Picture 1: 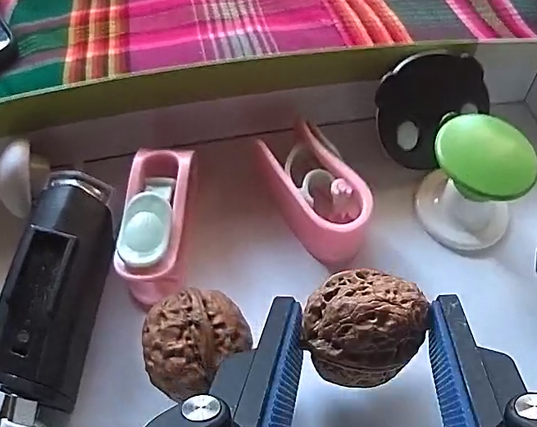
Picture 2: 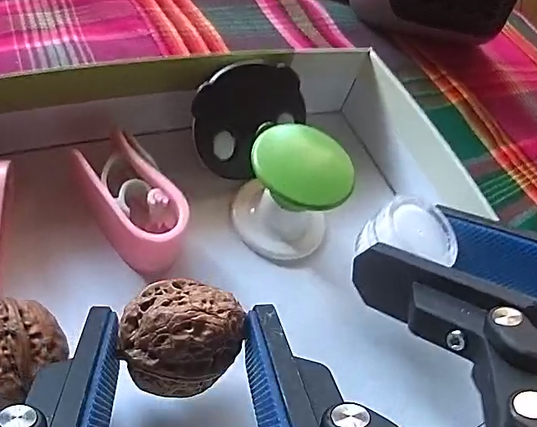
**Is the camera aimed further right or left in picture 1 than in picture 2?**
Left

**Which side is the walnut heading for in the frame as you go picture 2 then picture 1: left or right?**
Right

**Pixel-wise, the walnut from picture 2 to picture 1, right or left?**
Right

